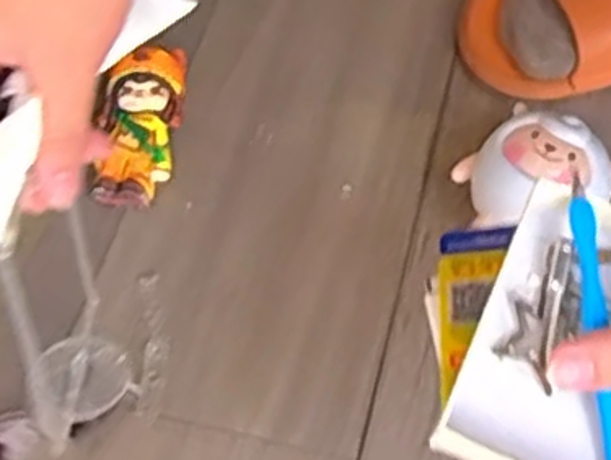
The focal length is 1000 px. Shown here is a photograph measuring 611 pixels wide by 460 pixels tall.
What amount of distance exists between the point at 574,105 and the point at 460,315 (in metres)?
0.24

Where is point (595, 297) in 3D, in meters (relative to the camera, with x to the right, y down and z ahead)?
(0.089, 0.021, 0.304)

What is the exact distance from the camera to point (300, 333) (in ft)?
1.55

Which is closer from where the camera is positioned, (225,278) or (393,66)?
(225,278)

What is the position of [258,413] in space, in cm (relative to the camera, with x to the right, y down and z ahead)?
(-2.1, 8.2, 45.5)

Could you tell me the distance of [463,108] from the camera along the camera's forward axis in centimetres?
54.8

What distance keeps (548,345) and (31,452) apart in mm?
244

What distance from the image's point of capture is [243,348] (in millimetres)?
473

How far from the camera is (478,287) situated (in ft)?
1.15

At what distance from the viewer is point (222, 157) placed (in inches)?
21.04

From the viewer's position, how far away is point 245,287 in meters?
0.49

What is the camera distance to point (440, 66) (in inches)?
22.26

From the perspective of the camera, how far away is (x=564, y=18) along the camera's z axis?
1.756ft

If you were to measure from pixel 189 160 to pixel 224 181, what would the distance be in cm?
2.3

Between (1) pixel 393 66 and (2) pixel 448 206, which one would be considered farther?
(1) pixel 393 66

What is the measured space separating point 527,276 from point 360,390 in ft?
0.52

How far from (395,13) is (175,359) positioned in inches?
9.82

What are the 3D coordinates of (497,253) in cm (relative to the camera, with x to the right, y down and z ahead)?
(6.9, 0.8, 35.7)

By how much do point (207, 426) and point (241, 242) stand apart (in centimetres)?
9.8

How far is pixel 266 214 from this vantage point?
1.680 ft
